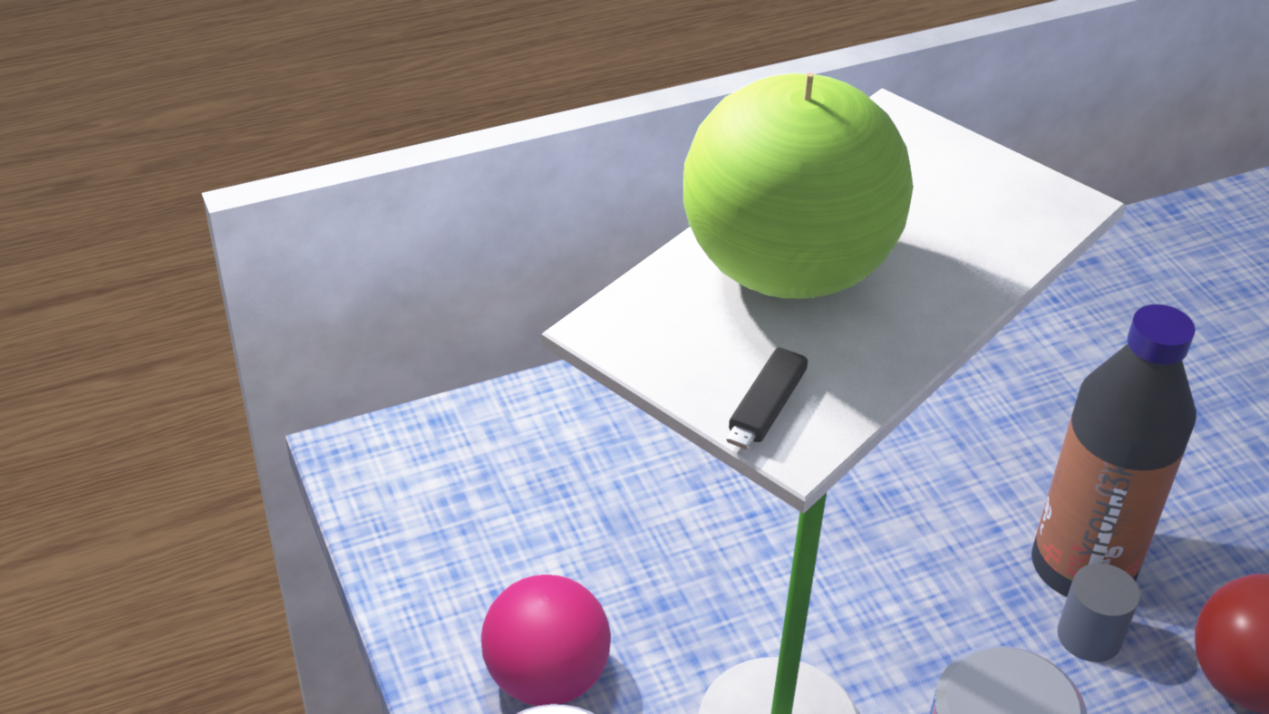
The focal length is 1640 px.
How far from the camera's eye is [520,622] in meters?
0.812

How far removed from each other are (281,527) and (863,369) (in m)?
0.674

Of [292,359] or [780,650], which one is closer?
[780,650]

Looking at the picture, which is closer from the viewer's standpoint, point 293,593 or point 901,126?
point 901,126

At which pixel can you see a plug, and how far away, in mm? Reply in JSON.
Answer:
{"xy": [766, 398], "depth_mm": 562}

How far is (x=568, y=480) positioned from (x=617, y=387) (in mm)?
392

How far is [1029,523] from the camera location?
95.0 cm

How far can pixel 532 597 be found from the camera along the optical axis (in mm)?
819

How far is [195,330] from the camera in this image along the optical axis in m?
2.049

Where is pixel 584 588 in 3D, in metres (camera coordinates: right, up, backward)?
(-0.026, -0.118, -0.838)

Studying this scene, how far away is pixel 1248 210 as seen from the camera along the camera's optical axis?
1.168 meters

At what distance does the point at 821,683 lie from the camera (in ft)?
2.807

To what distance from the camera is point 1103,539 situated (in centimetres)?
87.2

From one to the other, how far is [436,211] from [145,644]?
86.8 cm

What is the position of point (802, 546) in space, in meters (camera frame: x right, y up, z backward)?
(0.075, -0.085, -0.735)

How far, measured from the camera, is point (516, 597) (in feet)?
2.698

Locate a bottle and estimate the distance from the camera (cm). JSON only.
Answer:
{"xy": [1119, 453], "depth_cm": 82.9}

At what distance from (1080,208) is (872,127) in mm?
129

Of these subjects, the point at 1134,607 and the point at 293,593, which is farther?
the point at 293,593
